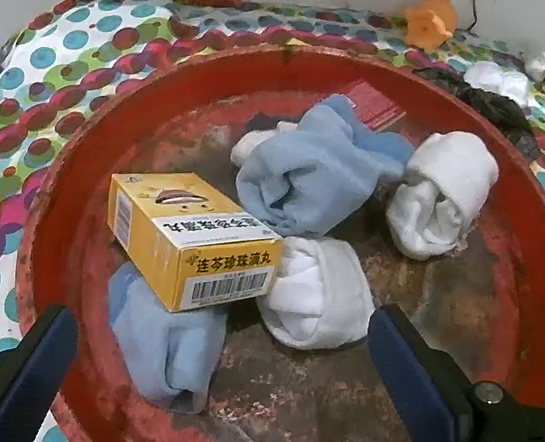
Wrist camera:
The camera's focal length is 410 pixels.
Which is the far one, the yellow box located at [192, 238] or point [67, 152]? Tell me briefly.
Probably point [67, 152].
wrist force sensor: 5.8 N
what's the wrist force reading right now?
The wrist force sensor reads 5.8 N.
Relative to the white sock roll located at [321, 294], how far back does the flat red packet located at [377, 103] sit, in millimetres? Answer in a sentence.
It's 75 mm farther away.
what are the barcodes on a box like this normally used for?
They get scanned to identify the product, usually at checkout or for stock tracking.
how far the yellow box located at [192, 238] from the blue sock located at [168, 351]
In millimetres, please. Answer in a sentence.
I'd say 46 mm.
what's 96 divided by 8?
96 divided by 8 is 12.
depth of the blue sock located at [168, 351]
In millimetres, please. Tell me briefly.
Somewhere near 152 mm.
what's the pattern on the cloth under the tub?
It's covered in multicolored dots on a white background.
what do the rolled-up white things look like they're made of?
They look like soft fabric.
